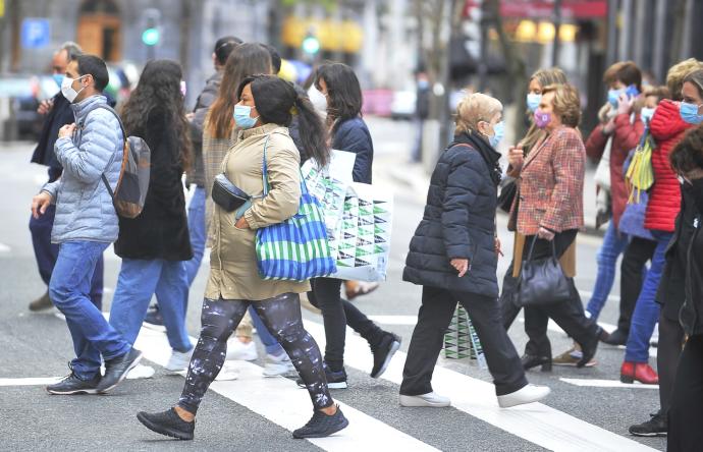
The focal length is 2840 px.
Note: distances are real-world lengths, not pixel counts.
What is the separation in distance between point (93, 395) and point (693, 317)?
13.9 ft

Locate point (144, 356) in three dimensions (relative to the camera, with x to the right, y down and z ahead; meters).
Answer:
(-1.31, 0.82, 17.86)

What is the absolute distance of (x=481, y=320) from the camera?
592 inches

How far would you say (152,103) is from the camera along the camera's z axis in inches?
628

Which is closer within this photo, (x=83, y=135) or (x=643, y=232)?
(x=83, y=135)

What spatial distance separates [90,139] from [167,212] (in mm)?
1380

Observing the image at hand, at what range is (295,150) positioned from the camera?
1338cm

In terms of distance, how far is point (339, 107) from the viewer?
16.1m

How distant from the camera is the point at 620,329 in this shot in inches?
789

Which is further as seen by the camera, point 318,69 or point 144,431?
point 318,69

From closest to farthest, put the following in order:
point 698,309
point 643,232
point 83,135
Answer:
point 698,309 → point 83,135 → point 643,232

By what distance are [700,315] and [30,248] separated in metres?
17.3

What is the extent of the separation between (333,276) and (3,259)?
12.3m

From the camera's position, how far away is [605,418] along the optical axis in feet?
50.2

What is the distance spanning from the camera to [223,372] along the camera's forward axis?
54.8 feet

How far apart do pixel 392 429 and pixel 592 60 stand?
51852mm

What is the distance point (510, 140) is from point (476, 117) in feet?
193

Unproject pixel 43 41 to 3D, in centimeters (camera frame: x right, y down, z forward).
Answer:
(-858, -515, 7900)

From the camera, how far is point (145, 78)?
16.0 m

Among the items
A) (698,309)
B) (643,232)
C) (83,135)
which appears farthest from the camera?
(643,232)

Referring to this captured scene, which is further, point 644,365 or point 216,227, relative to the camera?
point 644,365

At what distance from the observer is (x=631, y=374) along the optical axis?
17.3 m

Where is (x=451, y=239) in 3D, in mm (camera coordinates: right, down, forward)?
(510, 70, 14430)
